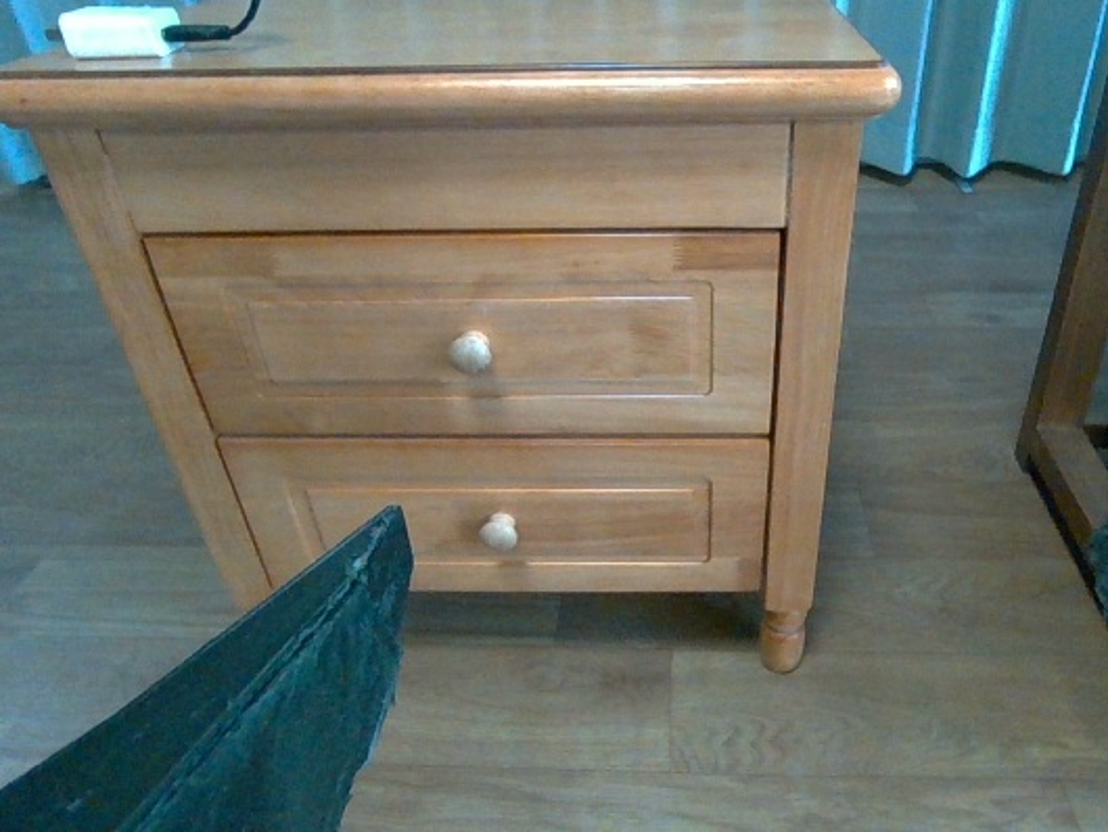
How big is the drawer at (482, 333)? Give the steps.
Physical span ≈ 36.6 cm
Opposite edges: (178, 333), (774, 333)
Span in the image = 774 - 178 = 596 px
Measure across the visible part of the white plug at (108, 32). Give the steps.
Physical span ≈ 5.0 cm
Opposite edges: (61, 32), (159, 32)
Span in the image = 159 - 61 = 98 px
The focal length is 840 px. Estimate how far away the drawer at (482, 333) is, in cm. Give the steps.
Distance from the camera = focal length × physical span / span in the image = 840 × 36.6 / 596 = 51.6 cm
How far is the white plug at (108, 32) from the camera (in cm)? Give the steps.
Distance from the camera = focal length × physical span / span in the image = 840 × 5.0 / 98 = 42.9 cm
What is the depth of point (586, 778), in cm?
60.5
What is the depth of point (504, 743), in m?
0.630
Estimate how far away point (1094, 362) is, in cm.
80.4
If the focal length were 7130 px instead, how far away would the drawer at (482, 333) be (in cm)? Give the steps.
Distance from the camera = focal length × physical span / span in the image = 7130 × 36.6 / 596 = 437.8 cm
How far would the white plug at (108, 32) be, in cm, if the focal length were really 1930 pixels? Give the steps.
Distance from the camera = focal length × physical span / span in the image = 1930 × 5.0 / 98 = 98.5 cm
